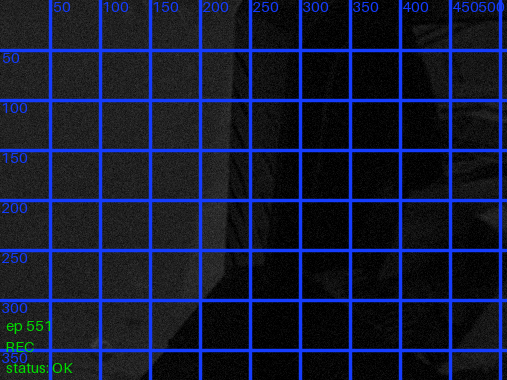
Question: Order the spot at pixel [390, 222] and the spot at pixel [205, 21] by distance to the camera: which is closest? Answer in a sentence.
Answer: Weighing the spot at pixel [390, 222] against the spot at pixel [205, 21] for camera distance, the nearer is the spot at pixel [390, 222].

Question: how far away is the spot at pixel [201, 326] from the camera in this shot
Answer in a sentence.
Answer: Looking through the camera, the spot at pixel [201, 326] is about 3.1 in away.

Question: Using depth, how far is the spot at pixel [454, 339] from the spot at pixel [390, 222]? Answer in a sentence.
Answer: The 3D distance between the spot at pixel [454, 339] and the spot at pixel [390, 222] comes to 0.9 in.

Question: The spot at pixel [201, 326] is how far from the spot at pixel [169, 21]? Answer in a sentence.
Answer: The spot at pixel [169, 21] and the spot at pixel [201, 326] sit about 8.1 in from each other.

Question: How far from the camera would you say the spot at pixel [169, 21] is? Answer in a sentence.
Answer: The z-distance from the camera to the spot at pixel [169, 21] is 10.4 in.

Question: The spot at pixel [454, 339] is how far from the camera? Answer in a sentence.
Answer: Measured from the camera, the spot at pixel [454, 339] is 4.4 in away.

